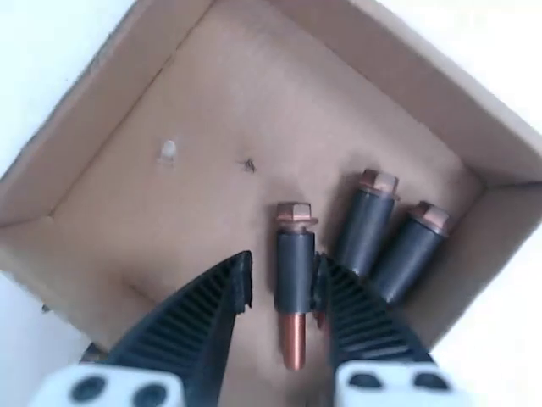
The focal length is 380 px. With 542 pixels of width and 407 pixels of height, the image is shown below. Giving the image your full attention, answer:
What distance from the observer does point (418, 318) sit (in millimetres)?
170

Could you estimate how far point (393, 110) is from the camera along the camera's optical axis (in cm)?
18.2

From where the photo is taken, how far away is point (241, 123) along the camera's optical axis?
184mm

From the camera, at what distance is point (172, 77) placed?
0.598 ft

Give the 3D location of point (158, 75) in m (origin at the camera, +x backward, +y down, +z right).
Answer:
(-0.182, -0.058, -0.051)

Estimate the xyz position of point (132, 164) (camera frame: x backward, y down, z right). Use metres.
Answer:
(-0.186, -0.016, -0.065)

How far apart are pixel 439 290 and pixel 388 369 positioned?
0.353 ft

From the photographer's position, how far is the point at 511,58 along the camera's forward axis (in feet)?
0.580

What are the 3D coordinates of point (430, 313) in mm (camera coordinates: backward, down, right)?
(-166, 50, 71)

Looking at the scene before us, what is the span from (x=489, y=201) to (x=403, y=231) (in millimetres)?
42

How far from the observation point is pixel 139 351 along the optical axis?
0.086m

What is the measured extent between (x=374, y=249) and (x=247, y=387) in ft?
0.297

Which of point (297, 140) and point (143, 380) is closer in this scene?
point (143, 380)

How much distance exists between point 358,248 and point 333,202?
0.086ft

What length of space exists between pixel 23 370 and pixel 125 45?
6.69 inches

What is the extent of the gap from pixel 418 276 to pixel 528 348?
64 mm

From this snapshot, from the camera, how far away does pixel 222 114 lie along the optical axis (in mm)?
183

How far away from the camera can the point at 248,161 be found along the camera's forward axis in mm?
185

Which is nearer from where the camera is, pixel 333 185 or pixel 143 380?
pixel 143 380

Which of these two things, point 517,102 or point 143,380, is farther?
point 517,102

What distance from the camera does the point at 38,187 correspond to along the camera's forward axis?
0.536 ft
